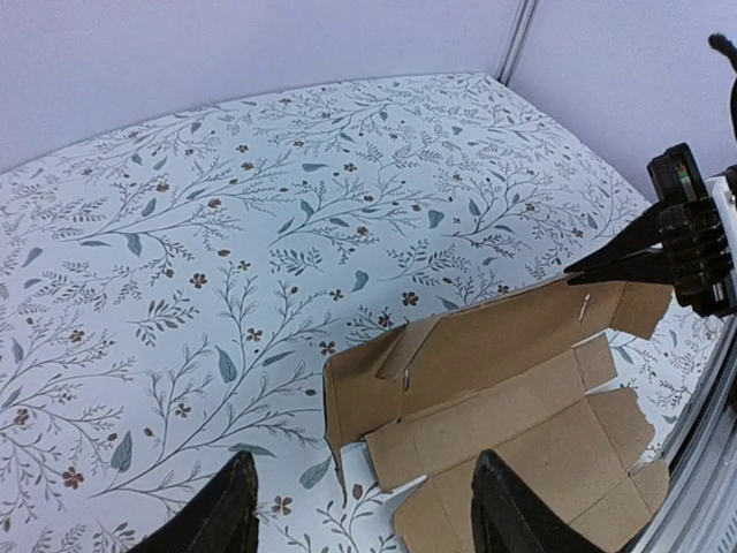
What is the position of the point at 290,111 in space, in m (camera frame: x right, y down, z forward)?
(-0.111, -0.239, 0.549)

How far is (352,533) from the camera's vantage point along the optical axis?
0.230 m

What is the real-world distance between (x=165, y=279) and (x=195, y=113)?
1.019 feet

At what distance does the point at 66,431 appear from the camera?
9.08 inches

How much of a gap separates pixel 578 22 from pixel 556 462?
2.609 ft

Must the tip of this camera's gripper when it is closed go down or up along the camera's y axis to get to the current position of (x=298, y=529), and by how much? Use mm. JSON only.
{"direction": "down", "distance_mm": 124}

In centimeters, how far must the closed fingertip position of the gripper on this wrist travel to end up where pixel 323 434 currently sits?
19.7

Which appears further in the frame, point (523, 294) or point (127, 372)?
point (127, 372)

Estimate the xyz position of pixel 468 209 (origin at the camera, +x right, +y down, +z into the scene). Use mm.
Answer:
(126, -75, 464)

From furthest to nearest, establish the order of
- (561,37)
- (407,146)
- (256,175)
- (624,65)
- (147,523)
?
(561,37) → (624,65) → (407,146) → (256,175) → (147,523)

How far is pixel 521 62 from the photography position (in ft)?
2.552

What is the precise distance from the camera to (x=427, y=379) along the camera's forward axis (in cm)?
25.9

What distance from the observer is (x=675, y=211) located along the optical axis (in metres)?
0.119

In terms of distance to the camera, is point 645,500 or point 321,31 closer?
point 645,500

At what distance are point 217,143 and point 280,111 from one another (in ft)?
0.393

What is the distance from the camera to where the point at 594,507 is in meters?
0.251

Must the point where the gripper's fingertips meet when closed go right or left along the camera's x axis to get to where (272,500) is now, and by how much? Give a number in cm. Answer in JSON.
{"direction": "left", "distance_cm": 6.5}

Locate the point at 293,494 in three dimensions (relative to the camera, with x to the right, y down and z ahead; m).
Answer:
(-0.050, 0.157, 0.242)

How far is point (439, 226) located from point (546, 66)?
0.588m

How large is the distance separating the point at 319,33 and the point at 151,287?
1.531 feet

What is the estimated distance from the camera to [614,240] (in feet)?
0.660

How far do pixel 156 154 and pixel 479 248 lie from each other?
0.419 m

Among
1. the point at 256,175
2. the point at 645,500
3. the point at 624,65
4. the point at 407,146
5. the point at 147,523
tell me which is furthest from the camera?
the point at 624,65

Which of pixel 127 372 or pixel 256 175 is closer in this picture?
pixel 127 372

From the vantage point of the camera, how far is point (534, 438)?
289 millimetres

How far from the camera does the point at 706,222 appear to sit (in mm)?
108

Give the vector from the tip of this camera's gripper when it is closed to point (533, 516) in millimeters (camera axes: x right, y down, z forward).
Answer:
(33, -5, -31)
